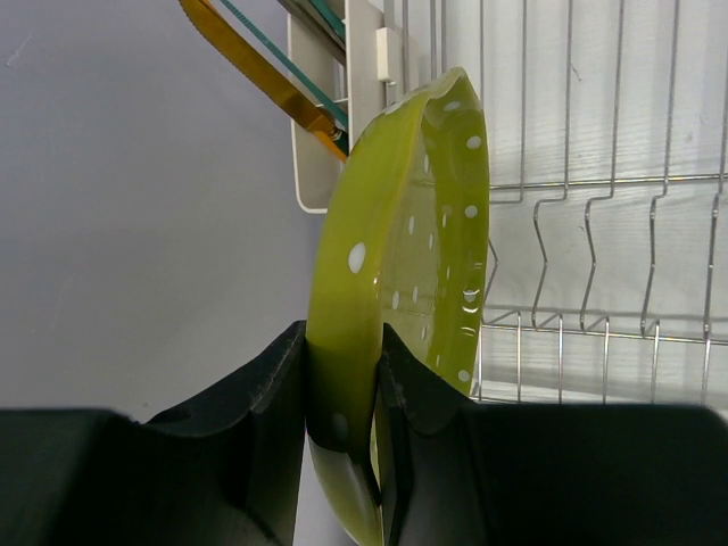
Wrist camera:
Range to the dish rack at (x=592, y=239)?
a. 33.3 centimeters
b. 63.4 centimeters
a
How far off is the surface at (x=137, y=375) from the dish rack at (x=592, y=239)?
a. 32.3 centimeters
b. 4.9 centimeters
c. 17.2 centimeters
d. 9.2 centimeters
a
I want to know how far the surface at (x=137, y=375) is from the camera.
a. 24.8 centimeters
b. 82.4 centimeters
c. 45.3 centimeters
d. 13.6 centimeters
a
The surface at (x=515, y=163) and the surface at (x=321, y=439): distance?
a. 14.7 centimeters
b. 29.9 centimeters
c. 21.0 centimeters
b
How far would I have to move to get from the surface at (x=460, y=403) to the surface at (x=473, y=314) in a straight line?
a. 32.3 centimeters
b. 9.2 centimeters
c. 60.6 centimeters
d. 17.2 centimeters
d
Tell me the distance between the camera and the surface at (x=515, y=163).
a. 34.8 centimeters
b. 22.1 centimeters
a
